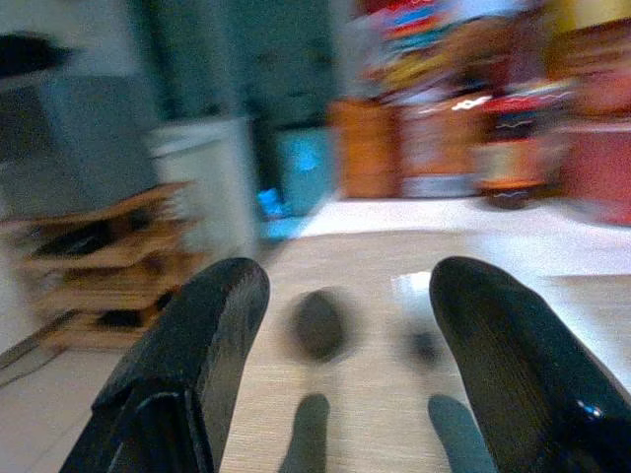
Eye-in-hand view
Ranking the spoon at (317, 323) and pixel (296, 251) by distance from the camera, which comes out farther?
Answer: Pixel (296, 251).
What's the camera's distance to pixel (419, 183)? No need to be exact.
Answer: 47 centimetres.
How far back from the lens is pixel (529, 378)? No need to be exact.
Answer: 6 centimetres.
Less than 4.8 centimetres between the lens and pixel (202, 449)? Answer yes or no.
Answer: No.
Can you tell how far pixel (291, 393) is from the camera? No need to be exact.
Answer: 19 centimetres.
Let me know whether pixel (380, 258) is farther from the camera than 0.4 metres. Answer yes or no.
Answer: No.
